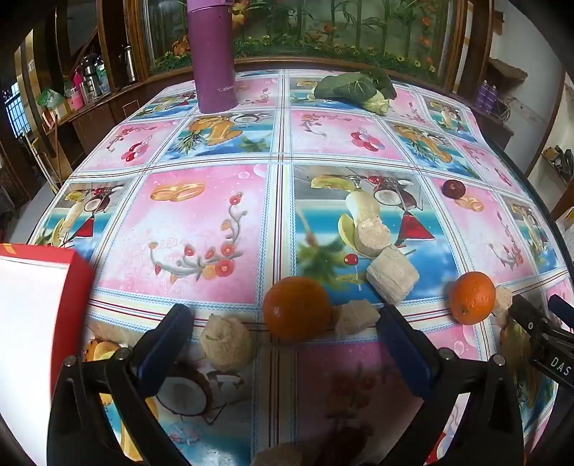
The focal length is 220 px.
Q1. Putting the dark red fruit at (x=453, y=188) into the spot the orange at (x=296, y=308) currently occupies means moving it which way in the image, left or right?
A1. Left

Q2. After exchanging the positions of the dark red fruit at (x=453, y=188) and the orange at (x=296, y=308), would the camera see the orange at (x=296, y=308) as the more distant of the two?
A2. Yes

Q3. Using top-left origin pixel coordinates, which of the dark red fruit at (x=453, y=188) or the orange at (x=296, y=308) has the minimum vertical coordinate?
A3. The dark red fruit

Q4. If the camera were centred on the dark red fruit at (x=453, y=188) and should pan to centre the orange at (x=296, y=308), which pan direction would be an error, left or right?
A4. Right

